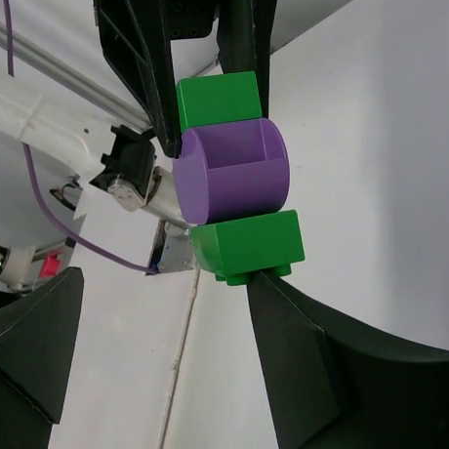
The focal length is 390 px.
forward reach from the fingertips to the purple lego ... 21 millimeters.
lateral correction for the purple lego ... Right.
